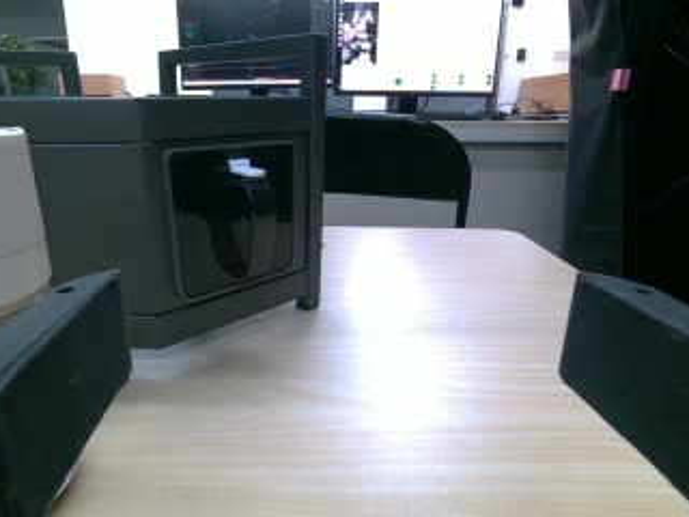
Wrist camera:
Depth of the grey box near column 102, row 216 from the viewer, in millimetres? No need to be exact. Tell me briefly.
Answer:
Around 186 millimetres.
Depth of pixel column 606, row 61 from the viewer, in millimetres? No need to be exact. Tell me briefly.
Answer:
Around 1253 millimetres.
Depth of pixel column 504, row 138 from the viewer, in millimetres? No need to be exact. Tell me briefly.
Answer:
Around 1612 millimetres.
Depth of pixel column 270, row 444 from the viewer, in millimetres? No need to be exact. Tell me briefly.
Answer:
Around 162 millimetres.
